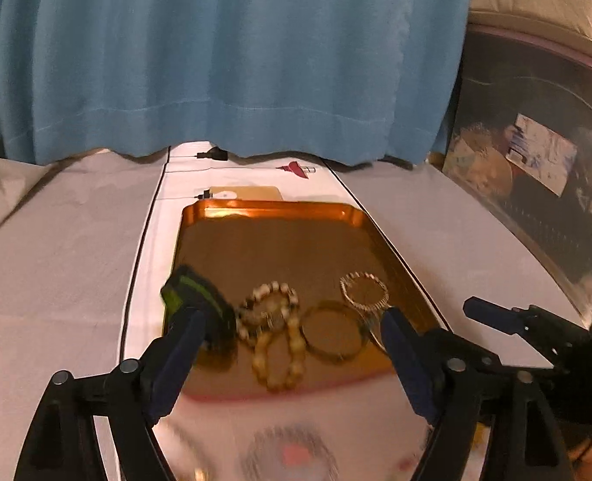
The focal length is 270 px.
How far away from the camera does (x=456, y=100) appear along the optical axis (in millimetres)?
541

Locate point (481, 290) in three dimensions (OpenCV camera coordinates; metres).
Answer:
(0.260, 0.070, 0.303)

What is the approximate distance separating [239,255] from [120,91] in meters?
0.383

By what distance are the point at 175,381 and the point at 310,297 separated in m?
0.198

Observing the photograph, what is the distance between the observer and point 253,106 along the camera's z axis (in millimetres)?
407

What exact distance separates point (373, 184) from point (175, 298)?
17.25 inches

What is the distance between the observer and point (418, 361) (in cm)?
7.5

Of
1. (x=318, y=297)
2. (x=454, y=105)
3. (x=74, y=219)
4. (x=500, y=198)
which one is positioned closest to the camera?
(x=318, y=297)

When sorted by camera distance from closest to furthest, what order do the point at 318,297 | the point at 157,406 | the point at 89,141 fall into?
the point at 157,406 < the point at 318,297 < the point at 89,141

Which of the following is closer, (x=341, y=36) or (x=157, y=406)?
(x=157, y=406)

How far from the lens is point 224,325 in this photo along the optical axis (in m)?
0.188

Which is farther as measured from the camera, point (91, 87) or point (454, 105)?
point (454, 105)

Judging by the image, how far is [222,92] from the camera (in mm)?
414

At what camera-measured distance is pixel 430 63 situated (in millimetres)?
429

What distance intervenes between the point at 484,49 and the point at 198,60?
0.639 m

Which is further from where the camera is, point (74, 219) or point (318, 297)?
point (74, 219)

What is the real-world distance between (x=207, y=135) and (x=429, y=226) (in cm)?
45.2

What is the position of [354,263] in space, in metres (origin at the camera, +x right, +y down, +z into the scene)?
(0.071, 0.028, 0.317)

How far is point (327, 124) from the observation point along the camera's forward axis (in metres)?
0.459

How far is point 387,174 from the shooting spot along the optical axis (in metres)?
0.563

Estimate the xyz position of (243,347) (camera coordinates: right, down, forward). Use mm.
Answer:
(-44, 90, 208)

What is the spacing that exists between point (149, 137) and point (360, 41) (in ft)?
1.354

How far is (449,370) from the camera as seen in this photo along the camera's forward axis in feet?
0.216
